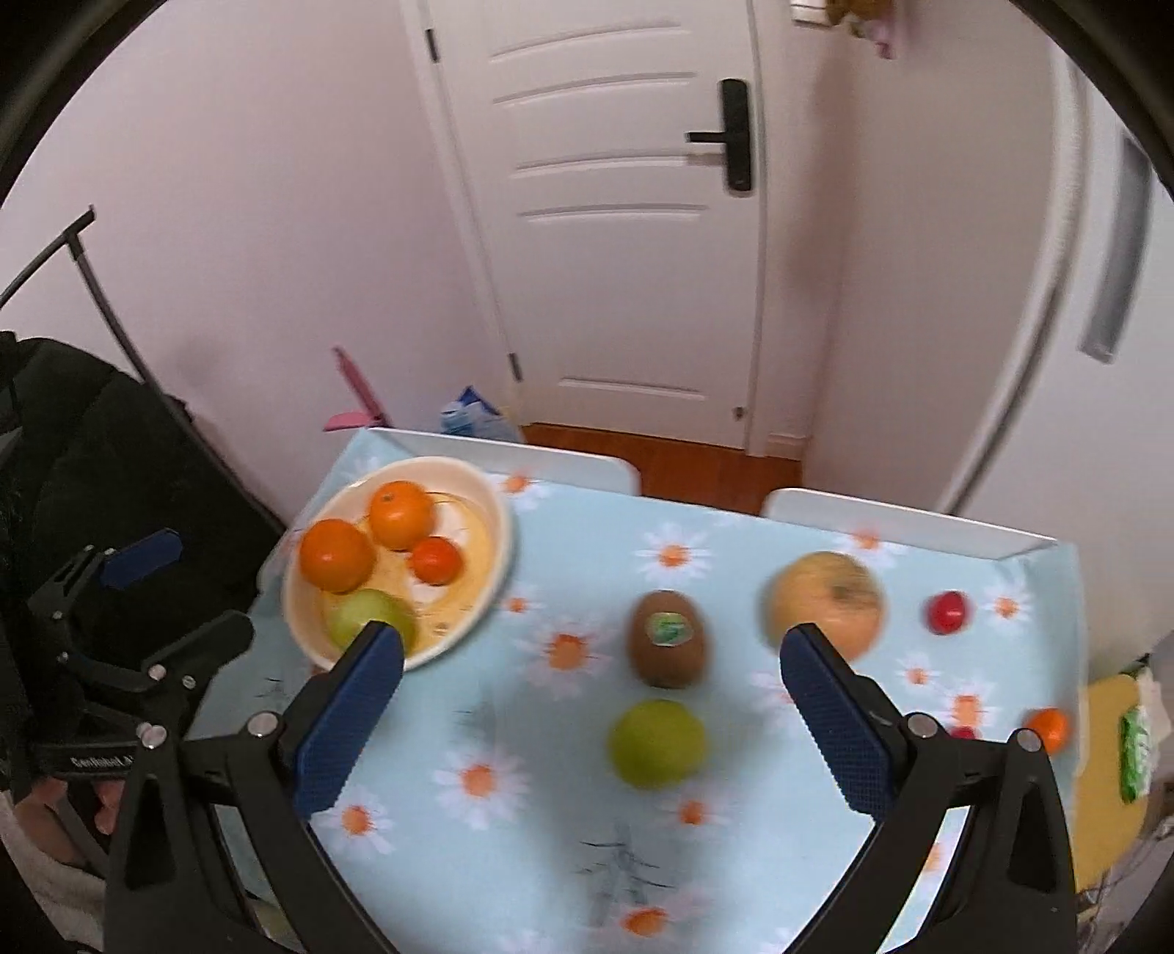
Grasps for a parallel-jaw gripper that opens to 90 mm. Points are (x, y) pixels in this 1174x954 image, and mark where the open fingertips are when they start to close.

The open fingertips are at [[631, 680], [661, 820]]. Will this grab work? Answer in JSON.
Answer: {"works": true}

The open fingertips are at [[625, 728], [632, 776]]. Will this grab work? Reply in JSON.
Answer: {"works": false, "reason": "too_narrow"}

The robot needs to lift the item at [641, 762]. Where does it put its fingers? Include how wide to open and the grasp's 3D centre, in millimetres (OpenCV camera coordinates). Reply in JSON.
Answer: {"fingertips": [[592, 746], [725, 743]], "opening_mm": 73, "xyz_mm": [39, 134, 217]}

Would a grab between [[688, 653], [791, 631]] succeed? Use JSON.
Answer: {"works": false, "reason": "finger_hits_object"}

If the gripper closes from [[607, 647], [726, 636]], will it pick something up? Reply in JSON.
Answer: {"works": true}

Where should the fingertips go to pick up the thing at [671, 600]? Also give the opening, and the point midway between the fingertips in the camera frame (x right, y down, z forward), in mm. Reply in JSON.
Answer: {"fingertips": [[613, 649], [722, 641]], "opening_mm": 68, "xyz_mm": [49, 90, 266]}

